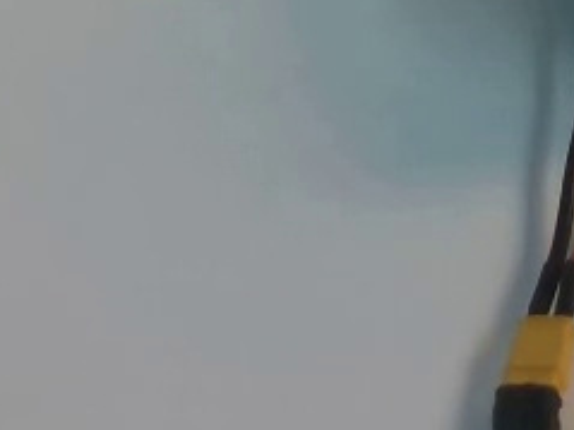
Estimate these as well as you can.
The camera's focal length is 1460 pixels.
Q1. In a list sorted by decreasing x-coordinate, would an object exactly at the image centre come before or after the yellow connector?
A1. After

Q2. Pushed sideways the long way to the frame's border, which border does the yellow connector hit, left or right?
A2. Left

